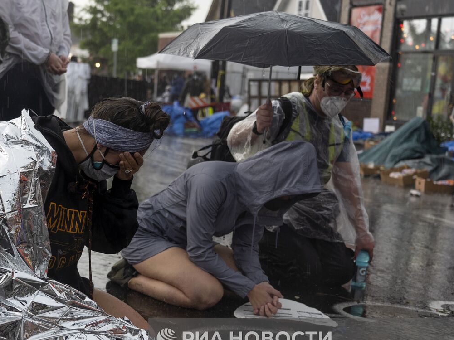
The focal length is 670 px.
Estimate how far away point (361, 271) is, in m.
4.805
